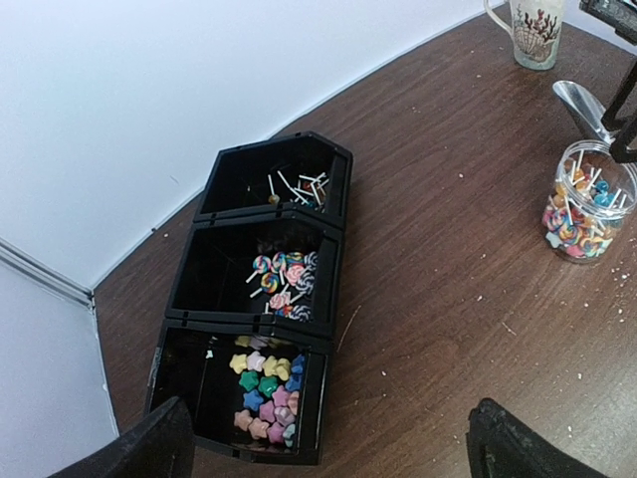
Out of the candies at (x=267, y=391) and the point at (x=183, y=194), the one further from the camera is the point at (x=183, y=194).
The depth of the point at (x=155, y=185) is 512mm.
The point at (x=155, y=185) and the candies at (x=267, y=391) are 391mm apart.
